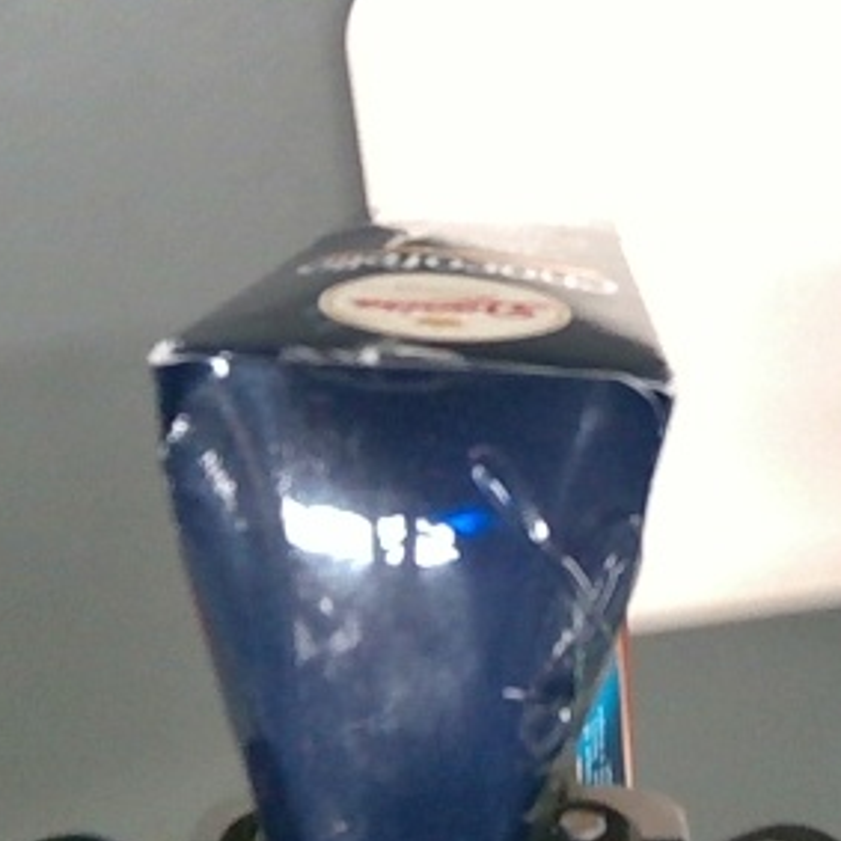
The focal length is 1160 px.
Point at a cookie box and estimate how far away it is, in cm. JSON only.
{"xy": [423, 607], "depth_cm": 8.4}
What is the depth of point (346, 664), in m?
0.085
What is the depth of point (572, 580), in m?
0.087
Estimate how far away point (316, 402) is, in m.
0.083
